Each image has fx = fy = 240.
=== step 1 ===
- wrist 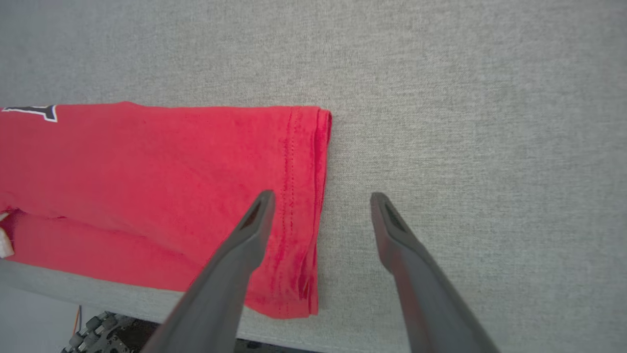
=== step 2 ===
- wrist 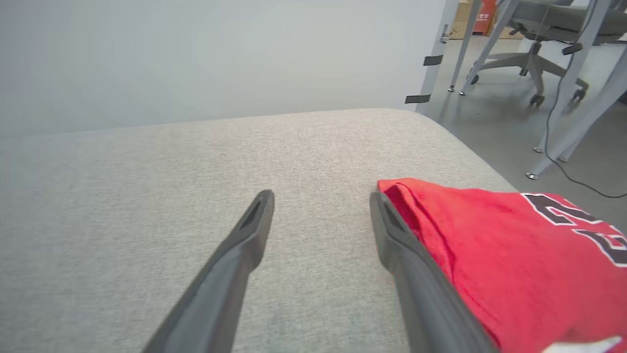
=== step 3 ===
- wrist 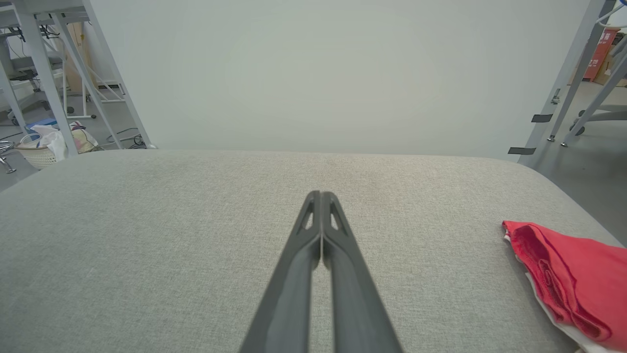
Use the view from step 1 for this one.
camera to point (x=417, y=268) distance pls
Around 71 mm.

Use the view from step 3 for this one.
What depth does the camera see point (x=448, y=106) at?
It's roughly 607 mm from the lens.

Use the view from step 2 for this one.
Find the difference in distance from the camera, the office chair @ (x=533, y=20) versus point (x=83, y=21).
That's about 647 mm.

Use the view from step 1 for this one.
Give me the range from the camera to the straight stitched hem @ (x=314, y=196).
Maybe 135 mm.

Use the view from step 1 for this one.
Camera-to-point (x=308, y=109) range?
Roughly 135 mm.

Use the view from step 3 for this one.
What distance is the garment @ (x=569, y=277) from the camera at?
210 mm.

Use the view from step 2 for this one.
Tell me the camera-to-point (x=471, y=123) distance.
1257 mm or so.

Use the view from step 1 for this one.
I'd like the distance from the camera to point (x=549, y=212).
I'd estimate 121 mm.

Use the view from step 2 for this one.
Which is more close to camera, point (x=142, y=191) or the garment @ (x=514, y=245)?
It's the garment @ (x=514, y=245).

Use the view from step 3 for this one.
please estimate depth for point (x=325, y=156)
Point (x=325, y=156) sits about 487 mm away.

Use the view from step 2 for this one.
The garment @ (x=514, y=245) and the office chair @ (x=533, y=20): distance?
Estimated: 1501 mm.

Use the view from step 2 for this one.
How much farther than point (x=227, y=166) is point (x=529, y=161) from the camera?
738 mm, approximately.

